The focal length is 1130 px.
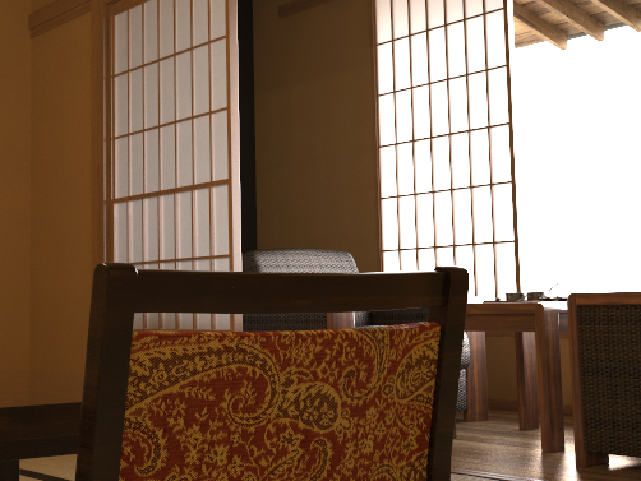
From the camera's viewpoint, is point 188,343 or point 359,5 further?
point 359,5

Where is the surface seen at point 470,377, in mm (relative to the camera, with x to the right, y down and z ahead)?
(636, 580, 4942)

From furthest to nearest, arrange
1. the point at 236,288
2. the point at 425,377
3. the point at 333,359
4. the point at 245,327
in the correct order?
1. the point at 245,327
2. the point at 425,377
3. the point at 333,359
4. the point at 236,288

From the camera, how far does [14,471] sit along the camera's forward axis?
2584mm

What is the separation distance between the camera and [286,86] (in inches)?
272

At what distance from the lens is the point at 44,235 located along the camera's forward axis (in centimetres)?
568

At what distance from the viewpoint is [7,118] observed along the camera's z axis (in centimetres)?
575

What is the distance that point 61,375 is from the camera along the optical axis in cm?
253

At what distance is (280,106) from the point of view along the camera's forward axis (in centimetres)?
695

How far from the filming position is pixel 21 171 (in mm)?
5784

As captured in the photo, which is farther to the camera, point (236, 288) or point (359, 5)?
point (359, 5)

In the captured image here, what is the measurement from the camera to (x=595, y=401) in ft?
11.5

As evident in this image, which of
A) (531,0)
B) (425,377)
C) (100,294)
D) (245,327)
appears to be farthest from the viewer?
(531,0)

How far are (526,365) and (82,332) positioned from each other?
6.80 ft

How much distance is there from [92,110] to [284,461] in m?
4.33

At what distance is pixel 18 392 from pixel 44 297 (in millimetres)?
3722

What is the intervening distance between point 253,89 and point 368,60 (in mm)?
1083

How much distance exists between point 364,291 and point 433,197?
4748 mm

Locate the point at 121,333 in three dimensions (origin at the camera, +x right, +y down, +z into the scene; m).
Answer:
(-0.18, 0.09, 1.05)

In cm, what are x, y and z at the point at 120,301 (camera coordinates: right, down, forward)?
(-19, 6, 104)

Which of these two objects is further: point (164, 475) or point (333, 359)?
point (333, 359)

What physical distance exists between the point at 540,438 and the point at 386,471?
315 cm

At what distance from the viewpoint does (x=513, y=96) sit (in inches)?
218
